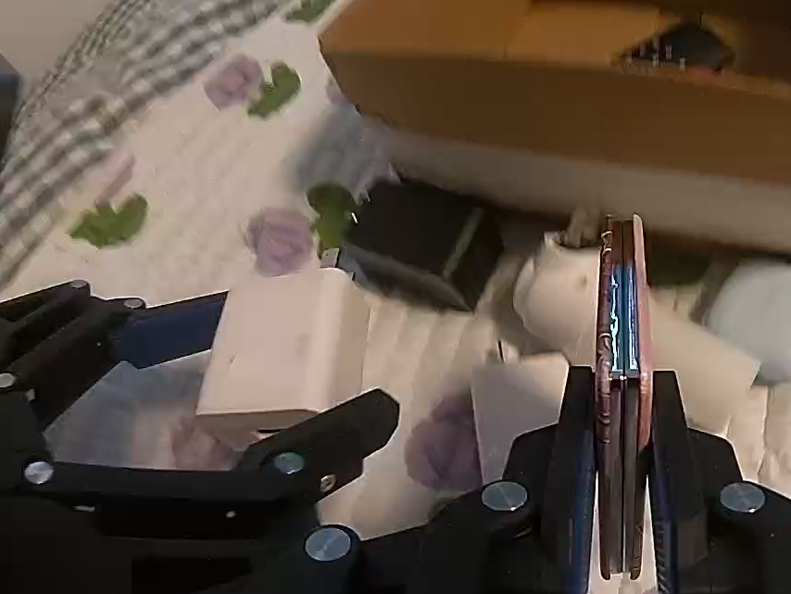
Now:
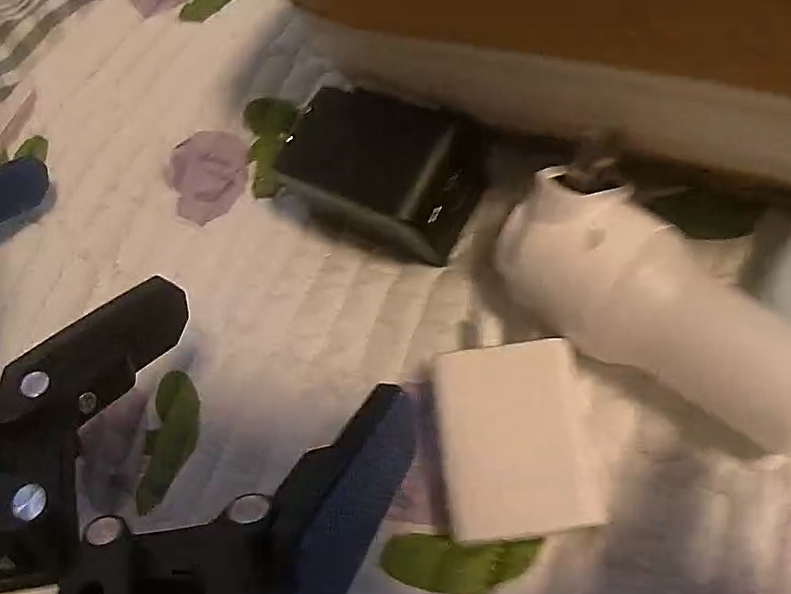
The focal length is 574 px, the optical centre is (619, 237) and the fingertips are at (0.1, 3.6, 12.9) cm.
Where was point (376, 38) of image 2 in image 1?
[419, 140]
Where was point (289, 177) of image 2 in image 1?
[352, 245]
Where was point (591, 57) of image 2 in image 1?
[578, 156]
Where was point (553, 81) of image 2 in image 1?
[551, 172]
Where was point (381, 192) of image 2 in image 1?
[426, 258]
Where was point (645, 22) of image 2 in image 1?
[613, 137]
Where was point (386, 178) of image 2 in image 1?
[431, 250]
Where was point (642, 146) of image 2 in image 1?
[616, 216]
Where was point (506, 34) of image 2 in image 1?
[520, 145]
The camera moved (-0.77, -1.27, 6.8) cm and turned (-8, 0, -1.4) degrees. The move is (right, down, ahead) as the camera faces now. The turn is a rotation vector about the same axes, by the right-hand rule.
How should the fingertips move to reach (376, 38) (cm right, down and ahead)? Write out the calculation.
Match in image 1: (419, 140)
Lens distortion: too large to triangulate
Estimated depth ≈ 15.0 cm
Right of the camera ≈ -7.1 cm
Down from the camera ≈ -5.8 cm
Offset = (right, down, depth) - fingertips = (-7.1, -5.8, 15.0) - (0.1, 3.6, 12.9) = (-7.2, -9.4, 2.1) cm
Would closing now pinch that exact spot? no
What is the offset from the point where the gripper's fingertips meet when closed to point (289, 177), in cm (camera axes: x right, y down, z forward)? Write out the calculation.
Match in image 1: (352, 245)
Lens distortion: too large to triangulate
Estimated depth ≈ 16.7 cm
Right of the camera ≈ -11.0 cm
Down from the camera ≈ -2.0 cm
Offset = (right, down, depth) - fingertips = (-11.0, -2.0, 16.7) - (0.1, 3.6, 12.9) = (-11.1, -5.6, 3.8) cm
Would closing now pinch that exact spot? no
